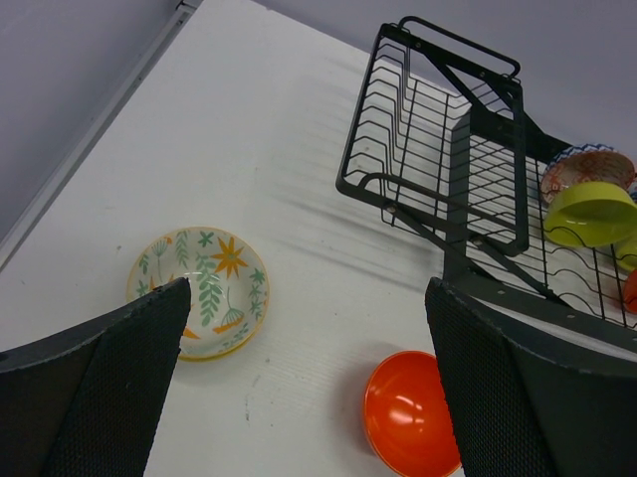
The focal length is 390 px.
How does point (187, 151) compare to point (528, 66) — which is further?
point (528, 66)

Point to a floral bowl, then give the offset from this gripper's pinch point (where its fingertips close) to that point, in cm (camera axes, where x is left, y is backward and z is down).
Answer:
(204, 287), offset (11.1, -23.6, 2.1)

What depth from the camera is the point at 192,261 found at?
1.250 ft

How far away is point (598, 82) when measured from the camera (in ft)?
1.975

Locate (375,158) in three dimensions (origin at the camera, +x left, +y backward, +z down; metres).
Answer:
(-0.071, -0.540, -0.116)

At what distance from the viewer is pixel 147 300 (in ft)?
0.395

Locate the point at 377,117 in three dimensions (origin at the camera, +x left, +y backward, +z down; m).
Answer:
(-0.079, -0.579, -0.186)

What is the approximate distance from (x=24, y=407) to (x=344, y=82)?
0.599 metres

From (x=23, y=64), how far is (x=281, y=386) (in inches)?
15.61

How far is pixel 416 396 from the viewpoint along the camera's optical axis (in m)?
0.390

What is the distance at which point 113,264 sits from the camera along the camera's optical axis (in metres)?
0.390

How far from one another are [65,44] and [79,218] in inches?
7.34

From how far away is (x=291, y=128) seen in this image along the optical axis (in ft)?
1.734

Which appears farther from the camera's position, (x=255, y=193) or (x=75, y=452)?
(x=255, y=193)

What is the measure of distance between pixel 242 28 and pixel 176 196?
0.311m

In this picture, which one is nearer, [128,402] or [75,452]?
[75,452]

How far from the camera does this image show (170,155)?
461 millimetres

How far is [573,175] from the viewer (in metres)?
0.559
